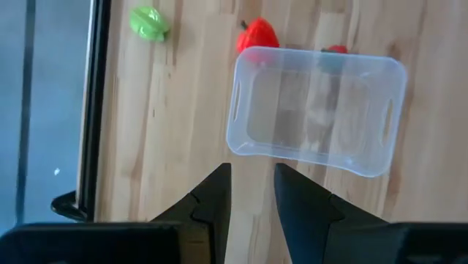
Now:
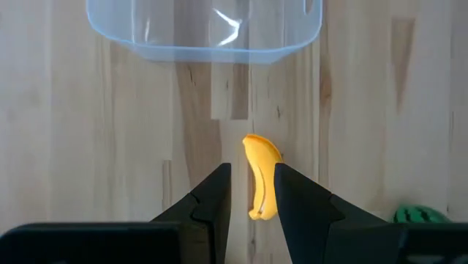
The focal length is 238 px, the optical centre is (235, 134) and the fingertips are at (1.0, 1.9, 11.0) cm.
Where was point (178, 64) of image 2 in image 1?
[274, 157]
